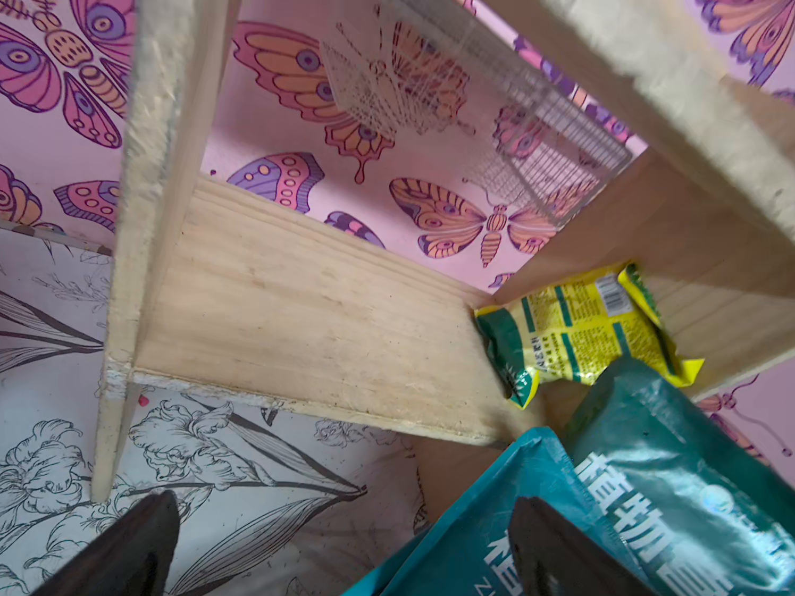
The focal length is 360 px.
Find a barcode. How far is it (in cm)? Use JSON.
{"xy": [614, 295], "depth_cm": 31.1}
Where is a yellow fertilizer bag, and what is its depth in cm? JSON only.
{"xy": [590, 320], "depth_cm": 31.5}
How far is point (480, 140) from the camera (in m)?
0.48
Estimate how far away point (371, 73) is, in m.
0.40
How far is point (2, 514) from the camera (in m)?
0.28
